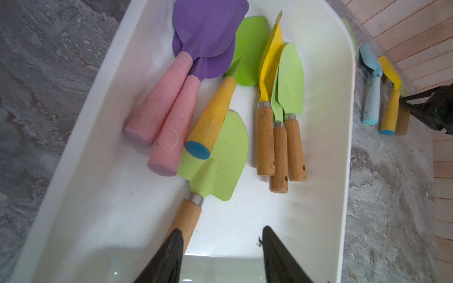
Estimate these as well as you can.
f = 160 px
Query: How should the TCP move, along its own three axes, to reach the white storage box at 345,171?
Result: right 5.6 inches; down 0.8 inches; forward 3.4 inches
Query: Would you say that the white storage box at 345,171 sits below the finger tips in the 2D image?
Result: no
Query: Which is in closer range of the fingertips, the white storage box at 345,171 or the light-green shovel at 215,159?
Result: the light-green shovel
